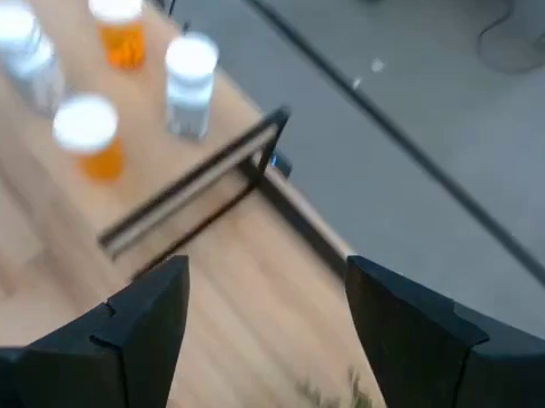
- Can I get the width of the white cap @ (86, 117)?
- 4.5 centimeters
